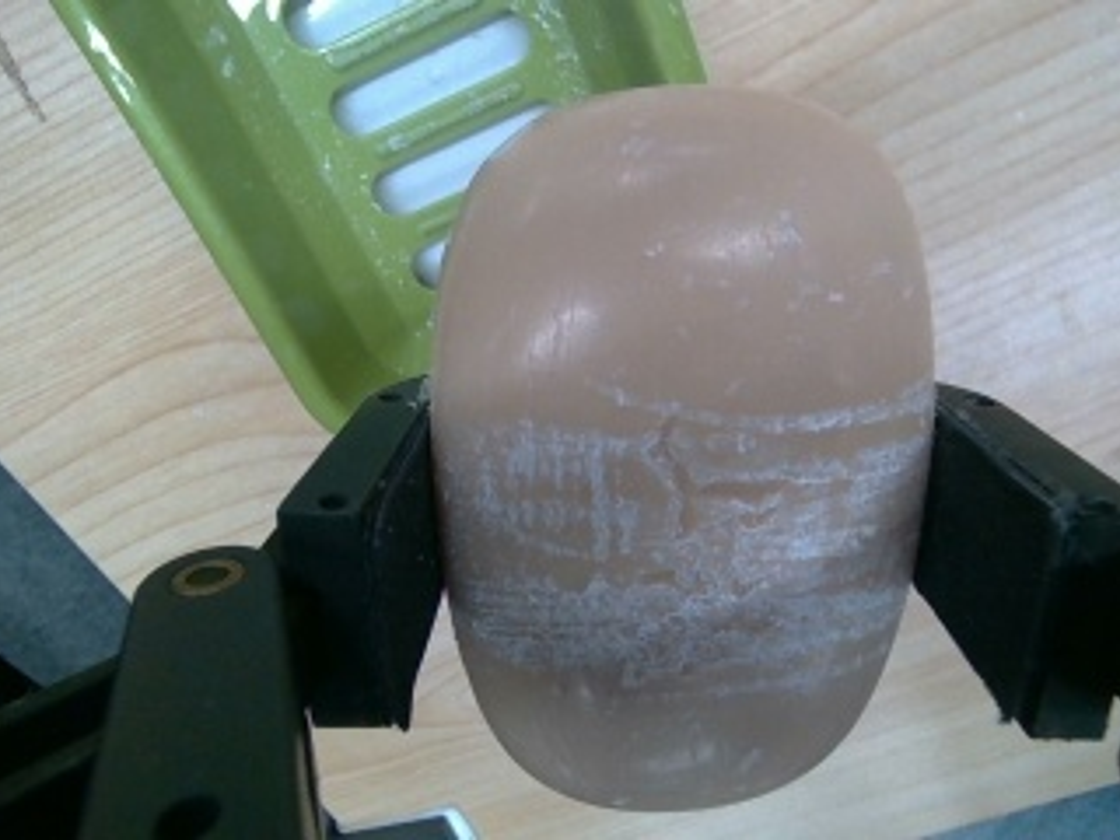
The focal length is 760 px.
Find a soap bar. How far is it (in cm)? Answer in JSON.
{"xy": [684, 341], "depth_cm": 6.3}
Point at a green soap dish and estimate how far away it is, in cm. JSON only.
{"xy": [323, 113], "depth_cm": 15.0}
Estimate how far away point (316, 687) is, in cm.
7.0
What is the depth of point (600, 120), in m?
0.066
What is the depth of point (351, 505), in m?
0.065
